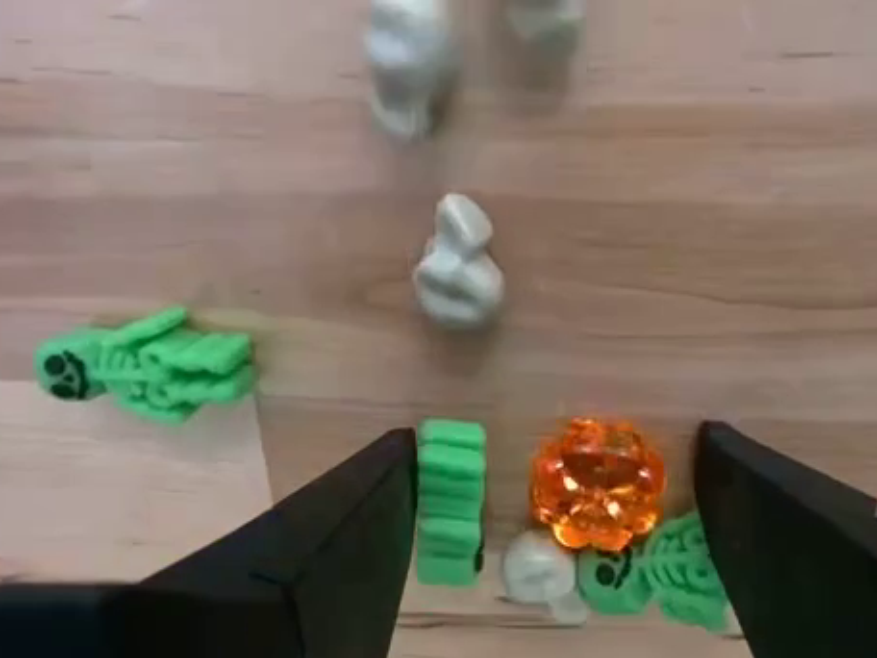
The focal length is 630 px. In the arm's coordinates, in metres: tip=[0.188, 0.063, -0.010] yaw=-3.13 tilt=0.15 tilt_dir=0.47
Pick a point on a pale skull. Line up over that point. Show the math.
Pale skull: at (541, 566)
Going straight down, the gripper lands at: (566, 451)
Offset right in the picture ≈ -0.004 m
Offset up in the picture ≈ -0.021 m
Picture right, in the arm's axes = (cos(yaw), sin(yaw)) = (cos(-3.13), sin(-3.13)) = (-1.000, -0.012)
Picture up, in the arm's axes = (-sin(yaw), cos(yaw)) = (0.012, -1.000)
Move = offset right × picture right + offset up × picture up = -0.004 × (-1.000, -0.012) + (-0.021) × (0.012, -1.000) = (0.004, 0.021) m
Target = tip + move = (0.188, 0.063) + (0.004, 0.021) = (0.192, 0.084) m
Length of the move = √(0.004² + 0.021²) = 0.021 m
Lined up before the move (within 0.02 m)? 0.021 ≥ 0.02, so no
